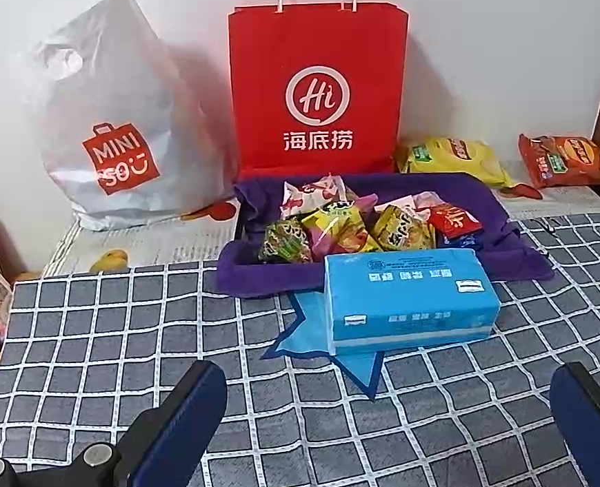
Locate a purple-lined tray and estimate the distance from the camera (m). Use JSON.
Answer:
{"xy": [487, 201], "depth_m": 0.540}

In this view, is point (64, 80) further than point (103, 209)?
No

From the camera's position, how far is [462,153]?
639mm

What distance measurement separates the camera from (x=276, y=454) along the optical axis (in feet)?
0.989

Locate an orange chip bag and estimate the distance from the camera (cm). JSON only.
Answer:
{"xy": [565, 161], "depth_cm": 63.2}

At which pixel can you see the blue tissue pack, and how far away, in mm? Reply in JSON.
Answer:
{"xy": [410, 297], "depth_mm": 360}

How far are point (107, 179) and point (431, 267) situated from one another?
430mm

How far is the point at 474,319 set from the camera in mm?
359

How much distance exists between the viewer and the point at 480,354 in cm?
36.9

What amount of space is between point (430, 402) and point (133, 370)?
10.96 inches

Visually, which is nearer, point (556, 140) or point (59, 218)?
point (556, 140)

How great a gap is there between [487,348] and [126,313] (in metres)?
0.381

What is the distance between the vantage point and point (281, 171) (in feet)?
1.978

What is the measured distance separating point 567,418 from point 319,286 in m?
0.365

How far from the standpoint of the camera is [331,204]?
475 mm

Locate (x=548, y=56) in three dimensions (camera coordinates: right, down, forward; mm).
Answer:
(420, -338, 600)

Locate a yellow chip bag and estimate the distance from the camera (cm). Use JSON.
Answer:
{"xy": [455, 160], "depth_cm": 62.5}

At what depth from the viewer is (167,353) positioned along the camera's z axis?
15.48 inches

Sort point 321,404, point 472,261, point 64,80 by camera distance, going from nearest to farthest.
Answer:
point 321,404
point 472,261
point 64,80

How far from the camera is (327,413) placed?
33.4 centimetres

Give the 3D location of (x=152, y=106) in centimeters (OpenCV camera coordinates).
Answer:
(-18.8, -16.6, 48.5)
